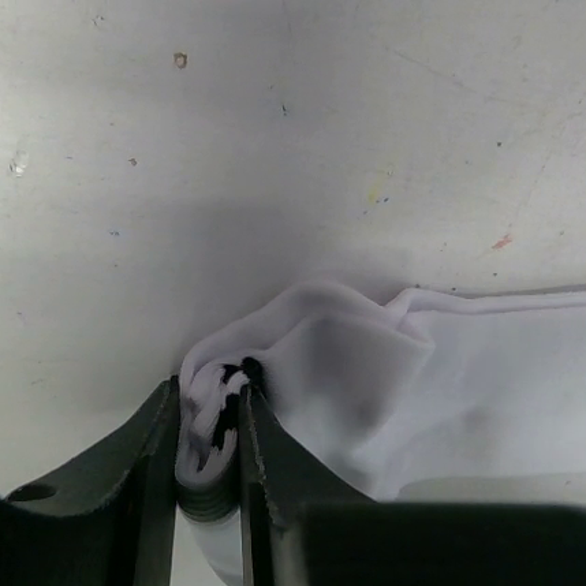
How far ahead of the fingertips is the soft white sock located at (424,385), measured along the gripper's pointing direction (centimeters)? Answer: 2.0
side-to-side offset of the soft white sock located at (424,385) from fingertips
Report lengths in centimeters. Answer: right by 7.0
